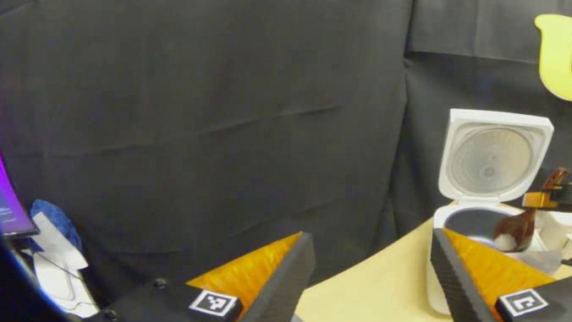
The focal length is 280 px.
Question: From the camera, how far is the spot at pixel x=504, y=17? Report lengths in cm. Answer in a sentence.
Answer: The spot at pixel x=504, y=17 is at a depth of 62.1cm.

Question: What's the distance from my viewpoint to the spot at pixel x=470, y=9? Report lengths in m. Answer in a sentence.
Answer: The distance from the camera to the spot at pixel x=470, y=9 is 0.726m.

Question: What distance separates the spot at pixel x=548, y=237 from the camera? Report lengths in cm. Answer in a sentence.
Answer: The spot at pixel x=548, y=237 sits 43.4cm from the camera.

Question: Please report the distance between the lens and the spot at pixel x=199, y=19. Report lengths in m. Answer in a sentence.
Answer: The z-distance from the camera to the spot at pixel x=199, y=19 is 0.611m.

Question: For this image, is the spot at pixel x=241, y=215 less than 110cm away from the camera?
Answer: yes

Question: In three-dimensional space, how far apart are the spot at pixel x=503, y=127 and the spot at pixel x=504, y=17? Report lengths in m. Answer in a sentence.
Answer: The vector from the spot at pixel x=503, y=127 to the spot at pixel x=504, y=17 has a length of 0.652m.

